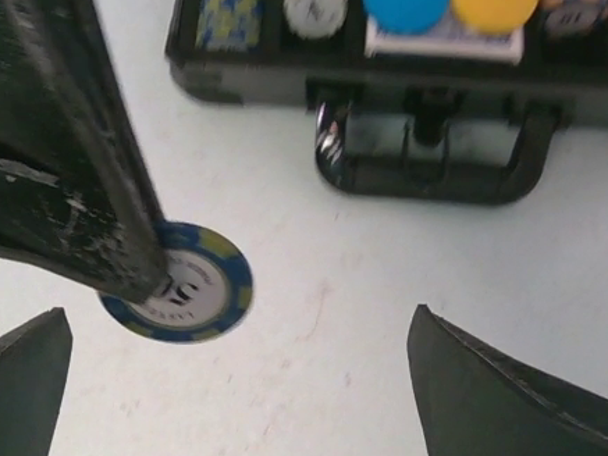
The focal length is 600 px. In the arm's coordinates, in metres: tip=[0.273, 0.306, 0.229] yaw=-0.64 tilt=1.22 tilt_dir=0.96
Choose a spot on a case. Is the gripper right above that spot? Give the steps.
Case: pixel (579, 84)
Where the gripper would land: (237, 328)
Offset right in the image ≈ 0.185 m
Offset up in the image ≈ 0.174 m
Image right, in the arm's axes = (cos(yaw), sin(yaw)) = (cos(-0.64), sin(-0.64)) = (0.802, -0.597)
Image up, in the arm's axes = (-sin(yaw), cos(yaw)) = (0.597, 0.802)
Move = offset right × image right + offset up × image up = 0.185 × (0.802, -0.597) + 0.174 × (0.597, 0.802) = (0.252, 0.029) m
Goal = tip + move = (0.273, 0.306) + (0.252, 0.029) = (0.525, 0.335) m
Length of the move = √(0.252² + 0.029²) = 0.254 m
Lined up (within 0.02 m)? 0.254 ≥ 0.02, so no
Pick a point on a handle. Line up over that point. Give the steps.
Handle: pixel (362, 174)
Where the gripper would land: (237, 328)
Offset right in the image ≈ 0.062 m
Offset up in the image ≈ 0.136 m
Image right, in the arm's axes = (cos(yaw), sin(yaw)) = (cos(-0.64), sin(-0.64)) = (0.802, -0.597)
Image up, in the arm's axes = (-sin(yaw), cos(yaw)) = (0.597, 0.802)
Move = offset right × image right + offset up × image up = 0.062 × (0.802, -0.597) + 0.136 × (0.597, 0.802) = (0.131, 0.072) m
Goal = tip + move = (0.273, 0.306) + (0.131, 0.072) = (0.404, 0.378) m
Length of the move = √(0.131² + 0.072²) = 0.149 m
Lined up before moving (within 0.02 m)? 0.149 ≥ 0.02, so no
